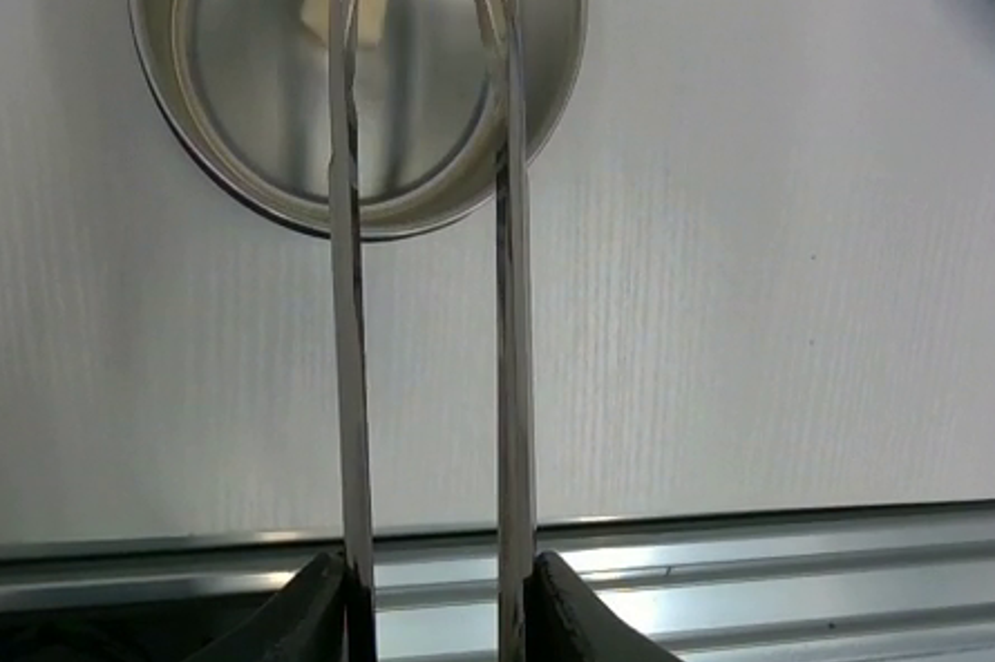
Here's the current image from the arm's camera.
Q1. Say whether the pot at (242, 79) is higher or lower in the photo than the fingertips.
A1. Higher.

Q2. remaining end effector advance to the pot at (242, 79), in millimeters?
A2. 186 mm.

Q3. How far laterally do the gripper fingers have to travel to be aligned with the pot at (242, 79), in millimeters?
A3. Left 62 mm.

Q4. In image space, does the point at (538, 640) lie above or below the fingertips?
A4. Below.

